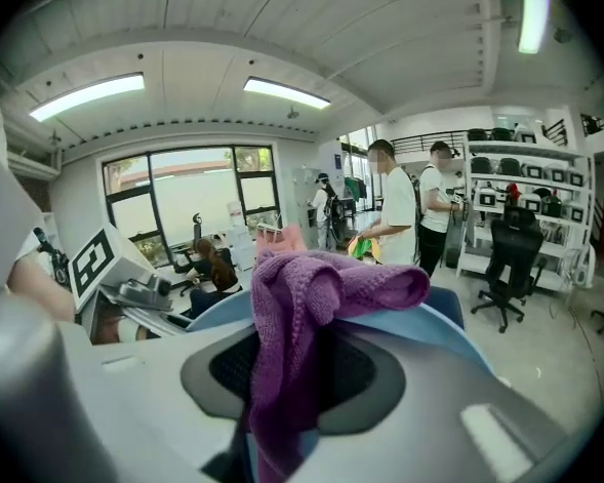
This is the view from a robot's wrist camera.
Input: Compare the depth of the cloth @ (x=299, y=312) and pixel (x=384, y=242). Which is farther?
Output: Pixel (x=384, y=242).
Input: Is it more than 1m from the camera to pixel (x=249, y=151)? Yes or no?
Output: Yes.
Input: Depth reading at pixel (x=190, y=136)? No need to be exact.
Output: About 2.2m.
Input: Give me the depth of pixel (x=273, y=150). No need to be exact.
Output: About 3.5m.
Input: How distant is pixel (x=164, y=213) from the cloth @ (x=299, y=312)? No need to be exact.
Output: About 3.6m.
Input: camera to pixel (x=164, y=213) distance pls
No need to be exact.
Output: About 2.4m.
